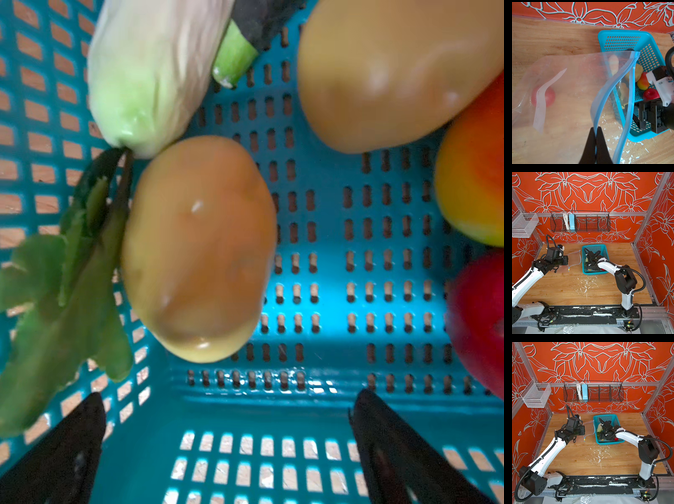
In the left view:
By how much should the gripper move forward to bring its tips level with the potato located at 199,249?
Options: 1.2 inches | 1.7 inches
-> 1.2 inches
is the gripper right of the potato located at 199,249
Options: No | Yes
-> Yes
